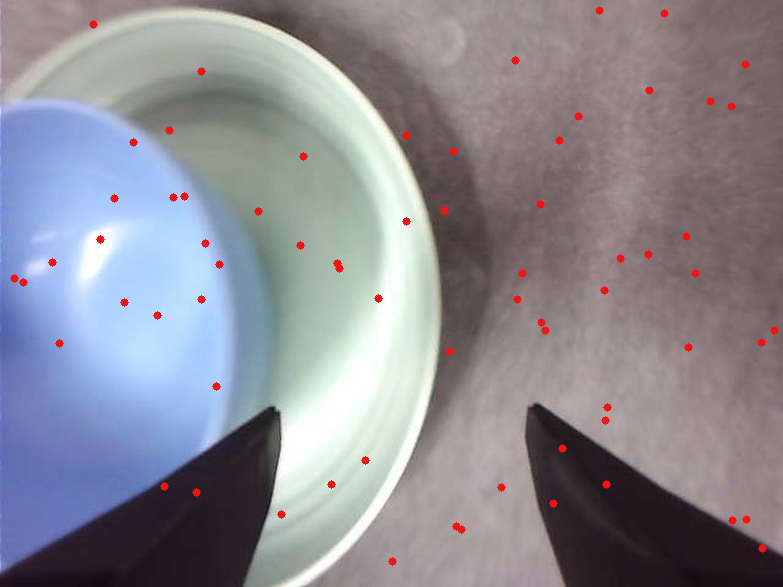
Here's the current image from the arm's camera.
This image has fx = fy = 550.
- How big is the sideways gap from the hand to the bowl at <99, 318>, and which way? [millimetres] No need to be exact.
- Maybe 120 mm left.
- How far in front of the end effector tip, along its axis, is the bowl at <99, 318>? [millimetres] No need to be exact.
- Roughly 96 mm.
